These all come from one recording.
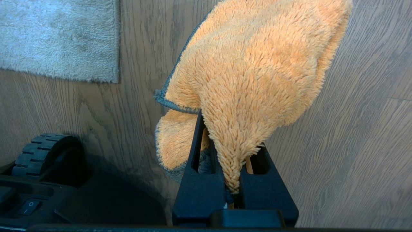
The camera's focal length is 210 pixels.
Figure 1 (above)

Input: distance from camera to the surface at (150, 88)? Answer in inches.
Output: 16.8 inches
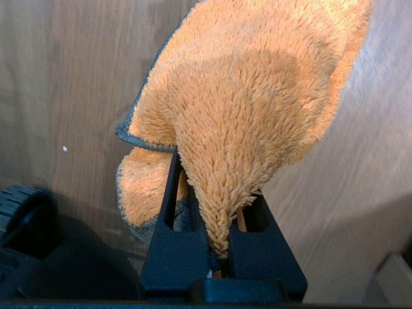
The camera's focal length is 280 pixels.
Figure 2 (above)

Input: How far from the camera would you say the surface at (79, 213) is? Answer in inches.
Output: 20.6 inches
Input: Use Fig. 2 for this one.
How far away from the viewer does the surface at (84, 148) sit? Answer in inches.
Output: 18.4 inches
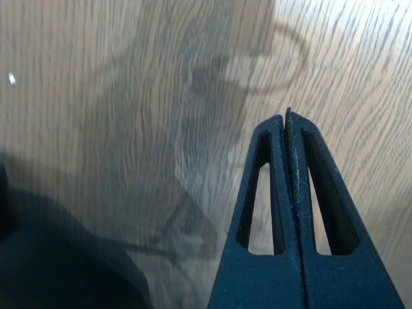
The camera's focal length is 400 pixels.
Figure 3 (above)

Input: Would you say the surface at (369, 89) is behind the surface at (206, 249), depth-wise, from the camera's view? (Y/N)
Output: N
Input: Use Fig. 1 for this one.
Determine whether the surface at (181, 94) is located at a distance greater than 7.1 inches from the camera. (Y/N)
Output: N
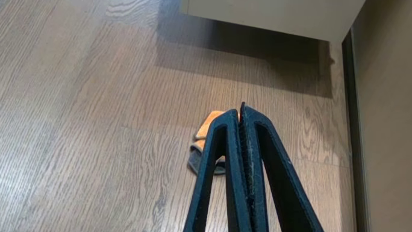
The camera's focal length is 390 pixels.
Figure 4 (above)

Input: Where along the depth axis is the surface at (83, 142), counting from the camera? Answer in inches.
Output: 31.1 inches
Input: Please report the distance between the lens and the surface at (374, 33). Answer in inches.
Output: 34.0 inches
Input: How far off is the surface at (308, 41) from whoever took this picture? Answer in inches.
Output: 41.8 inches
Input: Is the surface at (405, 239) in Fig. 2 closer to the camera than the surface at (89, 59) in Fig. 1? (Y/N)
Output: N
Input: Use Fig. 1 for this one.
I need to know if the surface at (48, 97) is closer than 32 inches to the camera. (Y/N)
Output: Y
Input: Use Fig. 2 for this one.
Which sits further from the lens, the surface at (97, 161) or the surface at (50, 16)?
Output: The surface at (97, 161)
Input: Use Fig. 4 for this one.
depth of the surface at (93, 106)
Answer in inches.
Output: 33.3 inches
